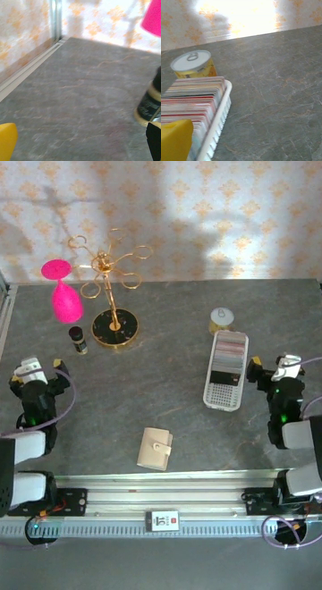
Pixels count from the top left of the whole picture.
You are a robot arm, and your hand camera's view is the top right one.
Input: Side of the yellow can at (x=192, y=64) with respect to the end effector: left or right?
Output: left
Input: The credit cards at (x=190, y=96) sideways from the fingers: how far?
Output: 3.9 in to the left
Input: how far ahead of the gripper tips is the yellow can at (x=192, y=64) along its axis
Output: approximately 6.7 in
